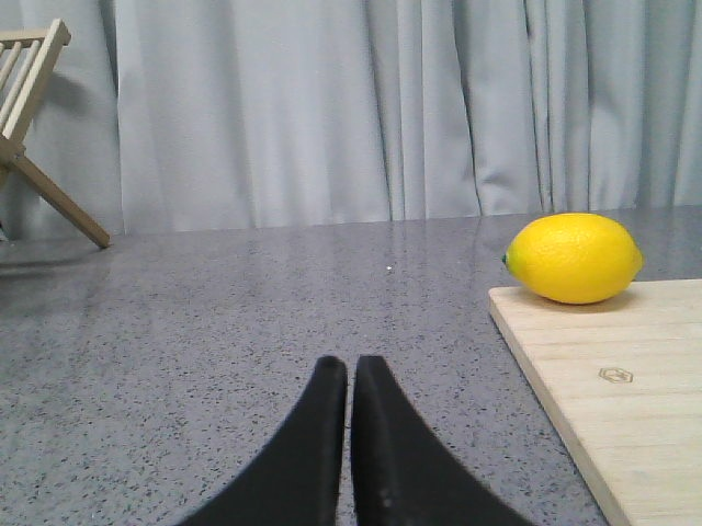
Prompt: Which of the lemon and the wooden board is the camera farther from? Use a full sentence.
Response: Between the lemon and the wooden board, the one lying at greater depth is the lemon.

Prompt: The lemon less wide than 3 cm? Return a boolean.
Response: False

